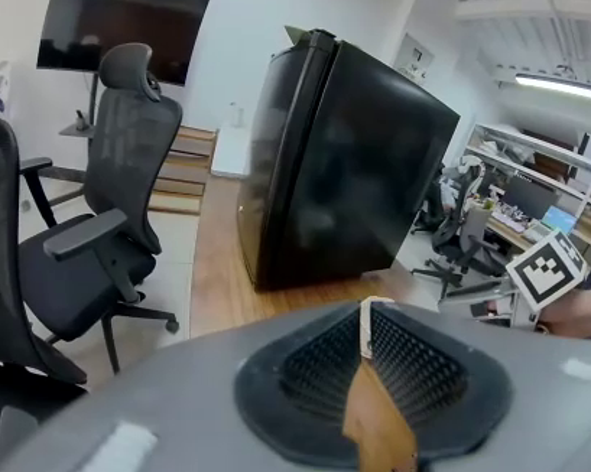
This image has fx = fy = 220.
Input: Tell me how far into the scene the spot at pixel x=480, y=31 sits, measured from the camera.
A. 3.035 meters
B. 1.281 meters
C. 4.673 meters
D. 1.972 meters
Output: B. 1.281 meters
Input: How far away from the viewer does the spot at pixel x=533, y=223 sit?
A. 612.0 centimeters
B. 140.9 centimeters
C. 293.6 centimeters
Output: B. 140.9 centimeters
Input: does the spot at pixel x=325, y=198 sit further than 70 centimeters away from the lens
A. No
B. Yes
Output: A. No
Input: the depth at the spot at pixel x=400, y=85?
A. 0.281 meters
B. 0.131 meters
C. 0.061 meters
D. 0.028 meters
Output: A. 0.281 meters
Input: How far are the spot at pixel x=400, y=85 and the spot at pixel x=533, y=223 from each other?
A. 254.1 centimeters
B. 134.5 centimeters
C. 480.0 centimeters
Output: A. 254.1 centimeters
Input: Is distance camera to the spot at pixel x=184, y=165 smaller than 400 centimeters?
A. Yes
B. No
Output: A. Yes
